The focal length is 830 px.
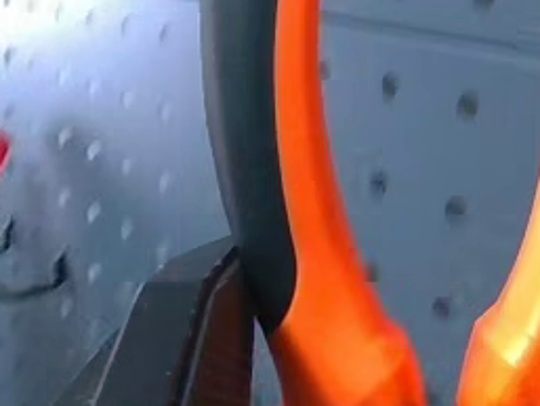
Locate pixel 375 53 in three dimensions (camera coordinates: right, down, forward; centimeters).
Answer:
(2.6, -3.7, 20.1)

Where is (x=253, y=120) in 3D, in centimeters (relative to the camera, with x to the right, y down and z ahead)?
(-0.1, -0.8, 8.4)

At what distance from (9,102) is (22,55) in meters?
0.03

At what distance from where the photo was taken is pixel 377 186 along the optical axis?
0.21m

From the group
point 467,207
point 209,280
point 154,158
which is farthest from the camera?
point 154,158

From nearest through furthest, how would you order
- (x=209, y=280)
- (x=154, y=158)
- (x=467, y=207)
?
(x=209, y=280)
(x=467, y=207)
(x=154, y=158)

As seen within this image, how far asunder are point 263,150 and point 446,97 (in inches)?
4.42

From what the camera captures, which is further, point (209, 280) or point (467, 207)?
point (467, 207)

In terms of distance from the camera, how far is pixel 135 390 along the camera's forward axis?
72 mm

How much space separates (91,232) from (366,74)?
168mm

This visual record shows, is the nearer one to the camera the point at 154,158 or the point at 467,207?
the point at 467,207

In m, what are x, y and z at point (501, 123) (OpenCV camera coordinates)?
(0.051, -0.018, 0.176)

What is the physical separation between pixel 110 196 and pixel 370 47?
0.495 ft

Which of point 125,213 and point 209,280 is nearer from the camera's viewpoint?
point 209,280

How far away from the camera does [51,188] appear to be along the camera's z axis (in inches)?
14.09

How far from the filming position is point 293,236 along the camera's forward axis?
0.09 meters

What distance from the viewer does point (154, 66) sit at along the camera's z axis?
284 millimetres

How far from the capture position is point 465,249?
0.619 feet

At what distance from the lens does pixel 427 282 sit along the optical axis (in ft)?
0.65

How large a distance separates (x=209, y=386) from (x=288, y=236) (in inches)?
0.68

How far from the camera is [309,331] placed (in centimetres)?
8.7

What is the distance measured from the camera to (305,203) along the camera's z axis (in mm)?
85

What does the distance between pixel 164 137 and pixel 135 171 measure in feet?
0.08
